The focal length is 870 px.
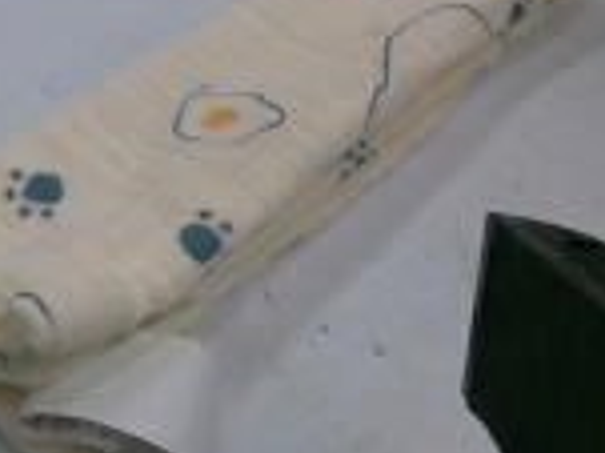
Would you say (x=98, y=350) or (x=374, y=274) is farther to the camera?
(x=374, y=274)

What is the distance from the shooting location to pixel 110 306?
0.567 feet

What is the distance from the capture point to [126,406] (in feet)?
0.572

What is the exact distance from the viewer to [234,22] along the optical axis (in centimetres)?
26.7

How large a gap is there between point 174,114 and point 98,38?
6.6 cm

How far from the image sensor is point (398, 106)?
0.842 feet

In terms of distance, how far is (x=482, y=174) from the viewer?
0.284 meters

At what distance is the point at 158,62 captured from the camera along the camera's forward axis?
0.811 ft

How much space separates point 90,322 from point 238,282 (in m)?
0.056

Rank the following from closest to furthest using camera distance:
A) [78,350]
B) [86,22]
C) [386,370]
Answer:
[78,350] → [386,370] → [86,22]

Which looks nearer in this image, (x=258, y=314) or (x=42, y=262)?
(x=42, y=262)

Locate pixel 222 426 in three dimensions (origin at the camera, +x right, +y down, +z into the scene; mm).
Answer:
(-19, 46, 199)

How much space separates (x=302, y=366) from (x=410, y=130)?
3.47 inches

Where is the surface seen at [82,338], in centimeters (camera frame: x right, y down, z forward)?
(-4.3, 2.2, 16.6)

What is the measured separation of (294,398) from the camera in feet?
0.686

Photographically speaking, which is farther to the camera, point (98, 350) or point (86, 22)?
point (86, 22)

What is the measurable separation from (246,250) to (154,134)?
0.043 meters

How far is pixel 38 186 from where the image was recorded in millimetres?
205

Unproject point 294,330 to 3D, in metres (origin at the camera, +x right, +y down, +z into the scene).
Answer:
(-0.003, 0.026, 0.223)

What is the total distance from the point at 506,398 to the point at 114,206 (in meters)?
0.124

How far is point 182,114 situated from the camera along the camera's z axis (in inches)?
9.26

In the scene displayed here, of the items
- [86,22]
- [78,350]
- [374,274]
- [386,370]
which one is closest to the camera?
[78,350]

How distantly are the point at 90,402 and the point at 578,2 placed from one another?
0.891ft
